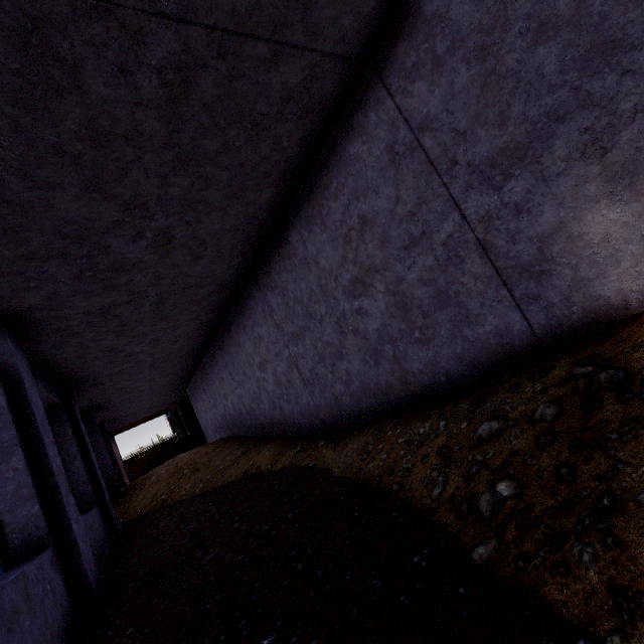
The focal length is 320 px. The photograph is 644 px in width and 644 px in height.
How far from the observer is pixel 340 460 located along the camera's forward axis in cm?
421

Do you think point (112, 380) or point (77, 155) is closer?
point (77, 155)

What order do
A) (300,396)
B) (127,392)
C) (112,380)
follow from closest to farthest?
(300,396) → (112,380) → (127,392)

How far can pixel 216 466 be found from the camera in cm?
832

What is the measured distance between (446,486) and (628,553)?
3.85ft

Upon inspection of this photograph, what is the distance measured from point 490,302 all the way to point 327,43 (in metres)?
2.52

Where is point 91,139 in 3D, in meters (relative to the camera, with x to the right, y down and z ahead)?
(-1.76, -1.39, 2.45)

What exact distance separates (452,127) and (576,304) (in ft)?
5.44

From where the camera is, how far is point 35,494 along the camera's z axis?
342 centimetres

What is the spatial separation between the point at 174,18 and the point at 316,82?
1281 mm

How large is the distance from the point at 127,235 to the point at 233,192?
1294 mm

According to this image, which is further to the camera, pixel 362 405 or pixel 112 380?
pixel 112 380

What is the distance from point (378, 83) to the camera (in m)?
2.98

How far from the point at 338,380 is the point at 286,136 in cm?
334

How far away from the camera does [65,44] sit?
188 centimetres

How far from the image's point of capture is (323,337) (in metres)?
4.96

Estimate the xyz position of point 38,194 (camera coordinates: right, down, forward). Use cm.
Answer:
(-235, -106, 267)

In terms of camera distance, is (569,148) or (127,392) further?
(127,392)

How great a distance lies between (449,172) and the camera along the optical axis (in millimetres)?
2721

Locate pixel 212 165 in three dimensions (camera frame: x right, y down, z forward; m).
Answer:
(-1.10, -1.58, 3.25)

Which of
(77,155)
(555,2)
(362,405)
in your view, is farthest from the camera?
(362,405)

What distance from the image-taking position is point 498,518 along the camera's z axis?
166 centimetres

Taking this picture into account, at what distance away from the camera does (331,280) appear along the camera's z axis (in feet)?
14.4
